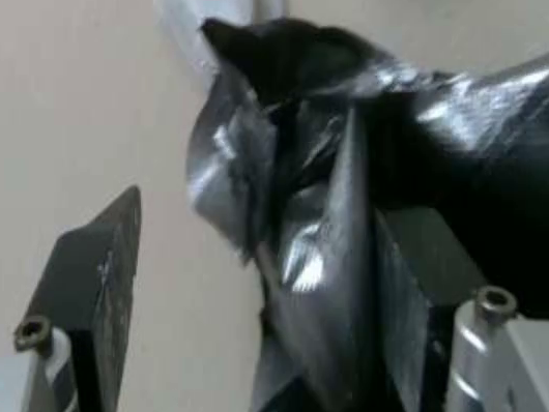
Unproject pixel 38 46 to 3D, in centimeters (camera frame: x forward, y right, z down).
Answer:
(22.9, -11.4, -5.8)

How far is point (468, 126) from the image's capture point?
113 mm

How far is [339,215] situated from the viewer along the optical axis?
0.11 m

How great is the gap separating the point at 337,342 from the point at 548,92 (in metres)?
0.06

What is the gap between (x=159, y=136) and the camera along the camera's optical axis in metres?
0.19

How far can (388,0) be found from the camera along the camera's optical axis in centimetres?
14.3

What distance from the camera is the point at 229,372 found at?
0.19 m

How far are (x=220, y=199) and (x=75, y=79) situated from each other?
4.69 inches

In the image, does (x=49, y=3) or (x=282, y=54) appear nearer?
(x=282, y=54)

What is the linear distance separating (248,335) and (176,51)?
0.08 m

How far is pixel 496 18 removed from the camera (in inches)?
5.14

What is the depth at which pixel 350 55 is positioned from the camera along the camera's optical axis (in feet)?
0.42

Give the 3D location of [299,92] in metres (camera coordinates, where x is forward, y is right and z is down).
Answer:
(0.132, 0.006, -0.022)

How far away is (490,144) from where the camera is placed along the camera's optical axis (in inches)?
4.42

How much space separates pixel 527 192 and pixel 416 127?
0.02 m

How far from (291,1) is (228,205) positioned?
5.6cm

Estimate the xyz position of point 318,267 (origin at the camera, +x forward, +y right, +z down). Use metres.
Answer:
(0.110, 0.009, 0.010)

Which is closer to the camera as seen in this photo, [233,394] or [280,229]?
[280,229]

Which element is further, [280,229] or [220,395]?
[220,395]

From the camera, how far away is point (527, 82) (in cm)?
11.1
